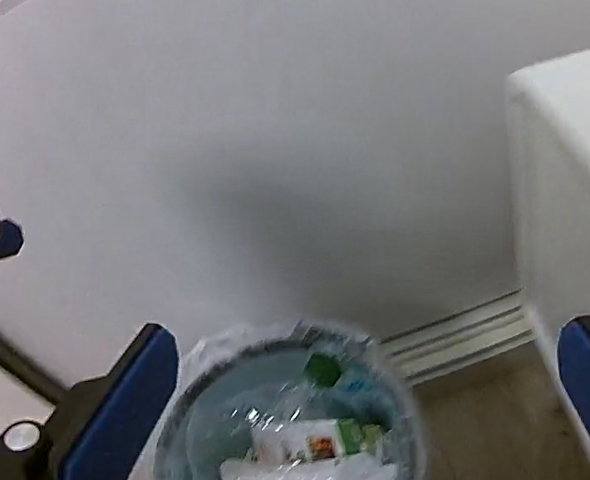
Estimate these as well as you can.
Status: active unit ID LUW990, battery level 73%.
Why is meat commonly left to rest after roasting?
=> Resting allows the meat to retain more of its juices when it is carved.
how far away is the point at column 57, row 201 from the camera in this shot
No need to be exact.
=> 433 mm from the camera.
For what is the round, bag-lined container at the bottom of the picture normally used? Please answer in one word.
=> Rubbish
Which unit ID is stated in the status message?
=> The unit ID is LUW990.
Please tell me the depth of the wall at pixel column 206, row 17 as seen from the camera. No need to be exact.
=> Close to 324 mm.
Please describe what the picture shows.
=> The picture shows a round, bag-lined bin containing discarded packaging, standing near a plain pale wall with a white object to the right and dark blue gripper parts at the edges.
